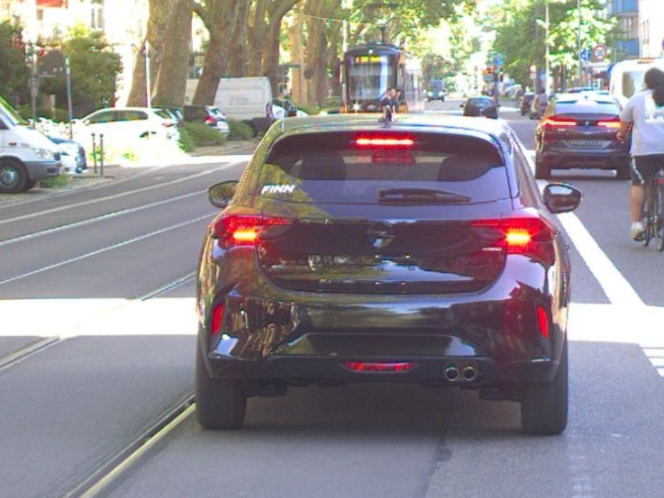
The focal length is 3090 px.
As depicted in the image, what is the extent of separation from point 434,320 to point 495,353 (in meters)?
0.32

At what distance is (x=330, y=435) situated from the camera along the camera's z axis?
13556 millimetres

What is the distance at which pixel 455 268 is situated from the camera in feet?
43.6

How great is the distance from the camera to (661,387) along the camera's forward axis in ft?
54.0

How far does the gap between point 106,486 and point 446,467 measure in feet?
4.58

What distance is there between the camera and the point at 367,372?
13.3 metres

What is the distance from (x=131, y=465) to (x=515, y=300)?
177 centimetres

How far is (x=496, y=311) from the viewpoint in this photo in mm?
13314

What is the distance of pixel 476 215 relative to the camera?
1333 centimetres

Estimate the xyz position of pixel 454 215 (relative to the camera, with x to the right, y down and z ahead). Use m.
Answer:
(0.53, -0.14, 13.30)

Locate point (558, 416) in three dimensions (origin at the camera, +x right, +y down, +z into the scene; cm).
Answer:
(100, 74, 1359)

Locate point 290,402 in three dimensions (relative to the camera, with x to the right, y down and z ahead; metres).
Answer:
(-0.18, 0.67, 13.60)

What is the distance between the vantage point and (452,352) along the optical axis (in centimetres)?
1320

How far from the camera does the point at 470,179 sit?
13457 mm

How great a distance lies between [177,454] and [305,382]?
0.63 m

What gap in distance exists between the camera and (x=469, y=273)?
1324 cm

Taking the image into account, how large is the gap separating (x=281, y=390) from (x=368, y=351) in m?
0.70
